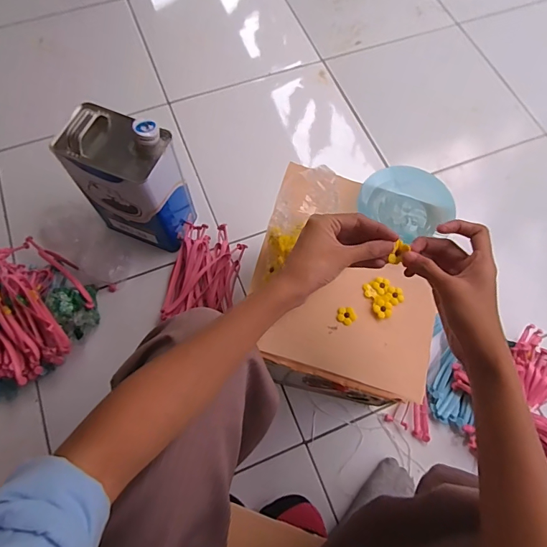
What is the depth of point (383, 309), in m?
0.508
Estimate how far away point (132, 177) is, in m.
0.655
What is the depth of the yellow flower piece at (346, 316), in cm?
50.7
